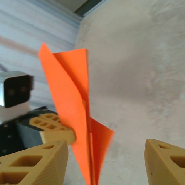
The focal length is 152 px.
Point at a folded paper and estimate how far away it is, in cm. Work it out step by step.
Location: (72, 108)
Opposite edges: (62, 52), (100, 169)
Size in the image = sqrt((100 - 62)^2 + (169 - 52)^2) = 123 px
Actual size: about 15.8 cm
Depth = focal length * actual size / size in the image = 152 * 15.8 / 123 = 19.5 cm
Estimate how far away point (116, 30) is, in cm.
49.1
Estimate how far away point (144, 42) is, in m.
0.377
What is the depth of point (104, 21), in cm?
57.1
